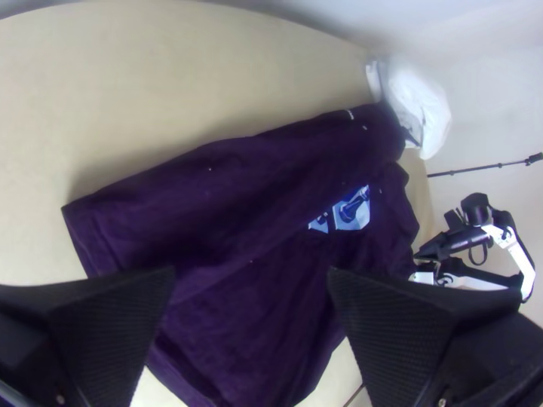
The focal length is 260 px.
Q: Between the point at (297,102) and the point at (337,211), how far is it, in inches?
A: Around 7.1 in.
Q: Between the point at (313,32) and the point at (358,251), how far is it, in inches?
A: Around 17.3 in.
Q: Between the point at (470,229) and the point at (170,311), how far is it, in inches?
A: Around 24.1 in.
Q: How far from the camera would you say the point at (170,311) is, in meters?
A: It's roughly 0.220 m from the lens.
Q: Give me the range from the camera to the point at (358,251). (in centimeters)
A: Around 41.0 cm.
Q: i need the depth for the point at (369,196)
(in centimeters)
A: Maybe 42.1 cm.
